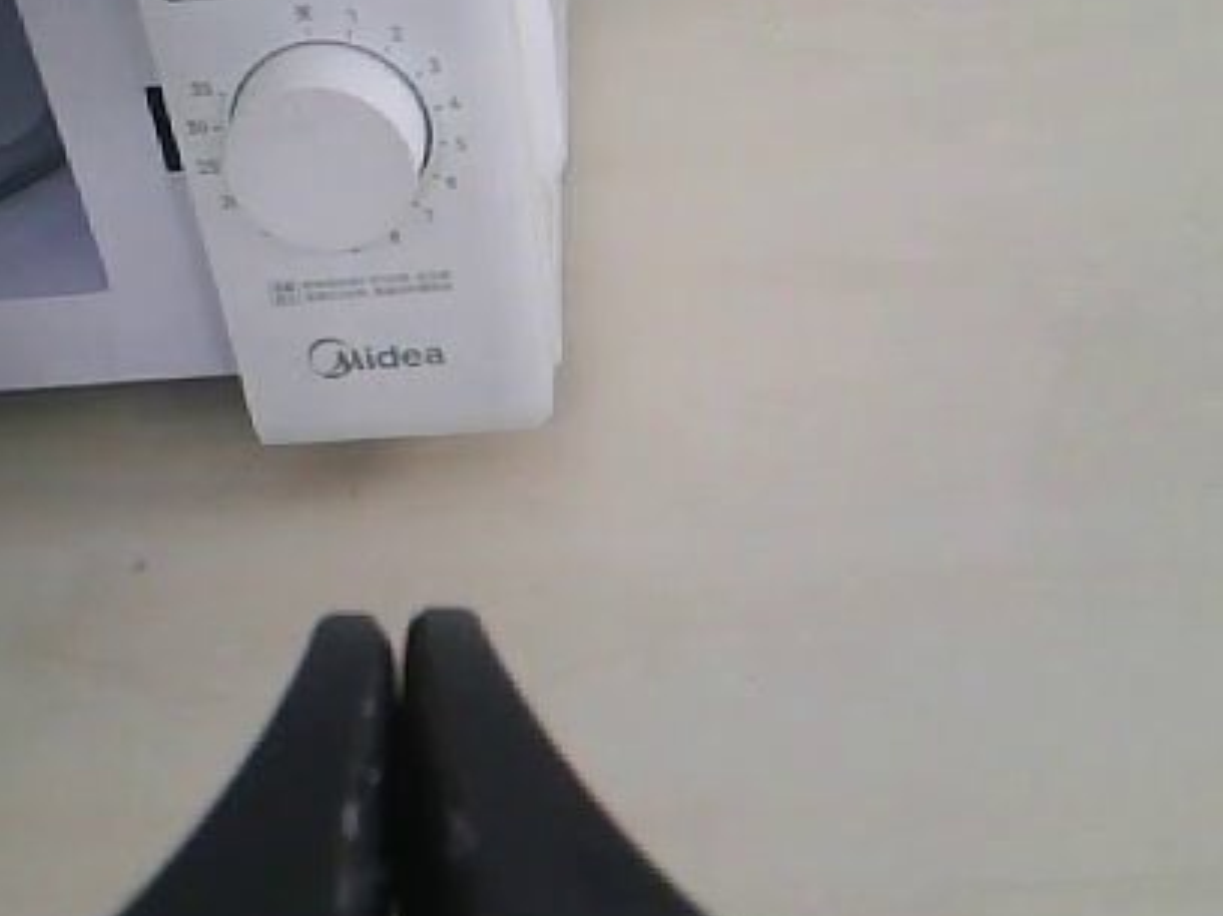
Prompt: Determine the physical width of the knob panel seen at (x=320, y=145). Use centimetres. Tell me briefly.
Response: For the knob panel seen at (x=320, y=145), the width is 4.4 centimetres.

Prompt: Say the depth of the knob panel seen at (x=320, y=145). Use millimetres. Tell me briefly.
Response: The camera is separated from the knob panel seen at (x=320, y=145) by 326 millimetres.

